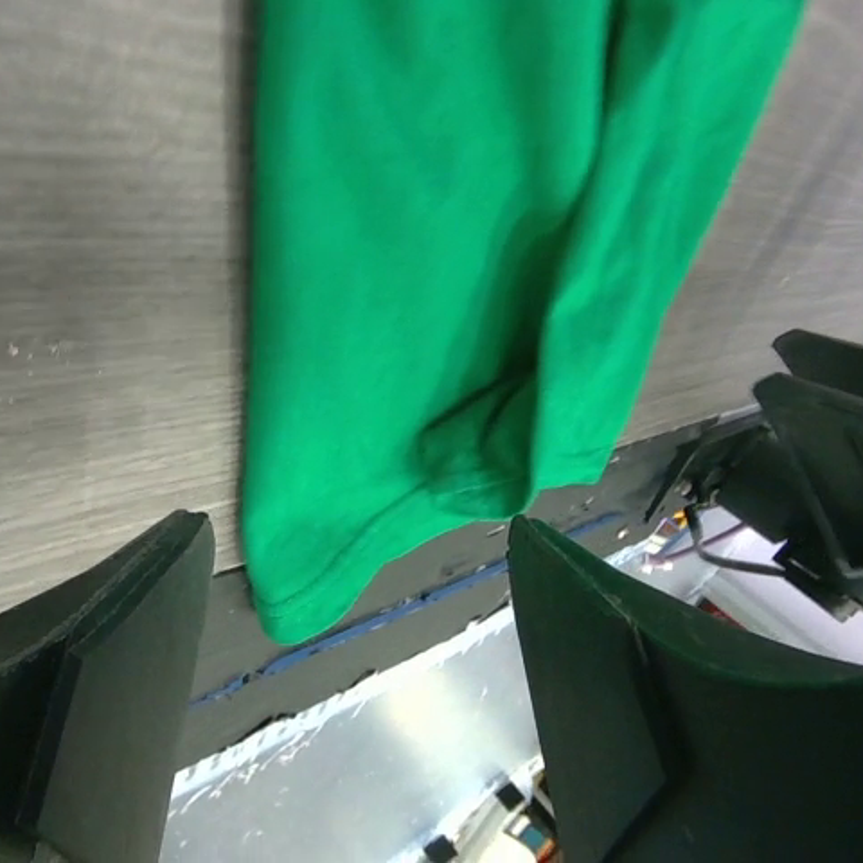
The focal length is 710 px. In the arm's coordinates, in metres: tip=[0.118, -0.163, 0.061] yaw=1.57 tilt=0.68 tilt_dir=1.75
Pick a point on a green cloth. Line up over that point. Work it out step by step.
Green cloth: at (493, 178)
Spot straight below the gripper: (249, 414)
Gap right in the image ≈ 0.074 m
Gap up in the image ≈ 0.041 m
Image right, in the arm's axes = (cos(yaw), sin(yaw)) = (cos(1.57), sin(1.57)) = (0.001, 1.000)
Image up, in the arm's axes = (-sin(yaw), cos(yaw)) = (-1.000, 0.001)
Move = gap right · image right + gap up · image up = 0.074 · (0.001, 1.000) + 0.041 · (-1.000, 0.001) = (-0.041, 0.074) m
Target = tip + move = (0.118, -0.163) + (-0.041, 0.074) = (0.077, -0.089) m
Distance to move = √((-0.041)² + 0.074²) = 0.085 m
Lined up already (within 0.02 m)? 0.085 ≥ 0.02, so no
